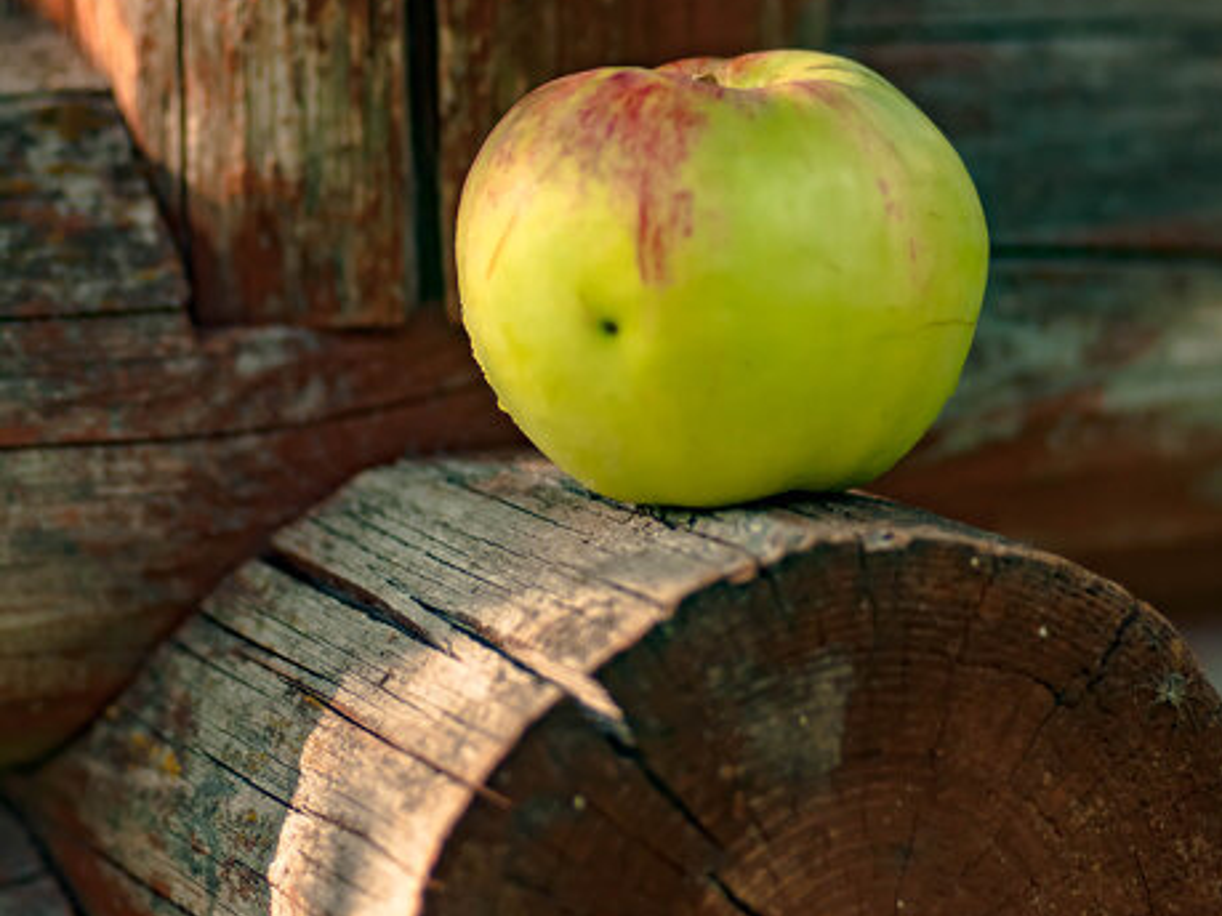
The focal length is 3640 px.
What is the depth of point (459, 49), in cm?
65.8
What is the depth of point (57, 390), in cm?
64.3
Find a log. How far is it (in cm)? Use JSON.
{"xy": [698, 898], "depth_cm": 53.0}
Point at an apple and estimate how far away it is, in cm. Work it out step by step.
Location: (720, 272)
Endpoints: (459, 278), (981, 272)
Apparent size = √((981 − 459)² + (278 − 272)²) = 522 px
Physical size ≈ 8.0 cm
Depth = focal length × physical size / apparent size = 3640 × 8.0 / 522 = 55.8 cm
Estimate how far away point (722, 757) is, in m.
0.53
